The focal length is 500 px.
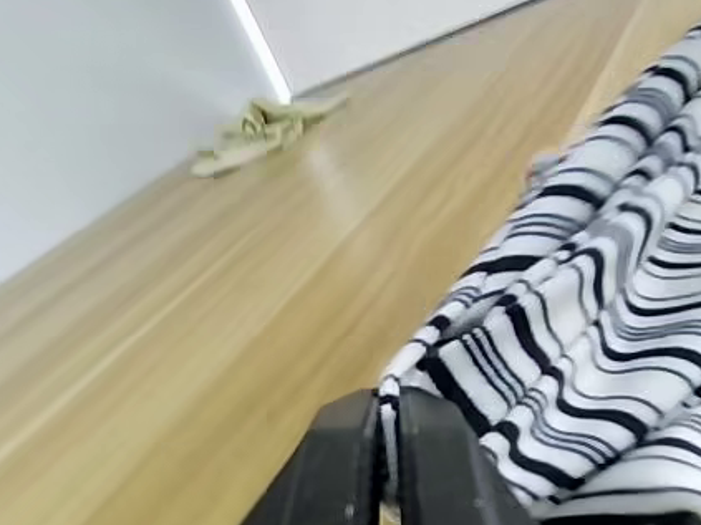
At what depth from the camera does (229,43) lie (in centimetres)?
94.1

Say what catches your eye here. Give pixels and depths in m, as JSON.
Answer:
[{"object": "small greenish crumpled scrap", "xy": [265, 126], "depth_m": 0.743}]

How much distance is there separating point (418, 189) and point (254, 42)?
0.723 m

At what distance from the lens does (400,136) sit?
1.575 ft

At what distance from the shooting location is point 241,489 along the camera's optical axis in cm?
19.1

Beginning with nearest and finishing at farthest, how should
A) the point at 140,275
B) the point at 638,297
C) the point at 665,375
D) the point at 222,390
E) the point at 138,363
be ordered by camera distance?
the point at 665,375, the point at 638,297, the point at 222,390, the point at 138,363, the point at 140,275

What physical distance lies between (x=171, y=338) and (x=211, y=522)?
0.171 meters

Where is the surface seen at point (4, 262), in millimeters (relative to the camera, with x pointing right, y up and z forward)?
(-453, -4, 697)

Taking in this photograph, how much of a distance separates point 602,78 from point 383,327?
0.889 ft

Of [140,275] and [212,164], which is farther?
[212,164]

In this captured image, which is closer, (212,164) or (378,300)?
(378,300)

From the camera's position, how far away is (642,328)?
0.150 m

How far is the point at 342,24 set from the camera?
89.4 centimetres

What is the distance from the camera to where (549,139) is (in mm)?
335

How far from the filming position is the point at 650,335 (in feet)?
0.473

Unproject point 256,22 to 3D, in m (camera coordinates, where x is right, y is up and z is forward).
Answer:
(-0.159, 0.405, 0.957)

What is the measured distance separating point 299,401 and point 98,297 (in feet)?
1.045

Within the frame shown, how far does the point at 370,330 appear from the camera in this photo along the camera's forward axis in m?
0.244
